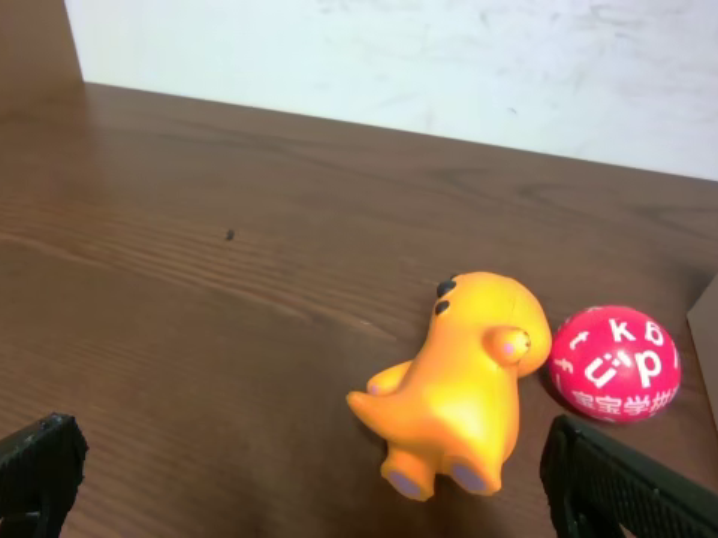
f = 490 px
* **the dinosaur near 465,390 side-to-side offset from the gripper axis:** 7 cm right
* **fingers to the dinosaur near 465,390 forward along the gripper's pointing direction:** 10 cm
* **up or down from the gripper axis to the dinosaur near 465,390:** down
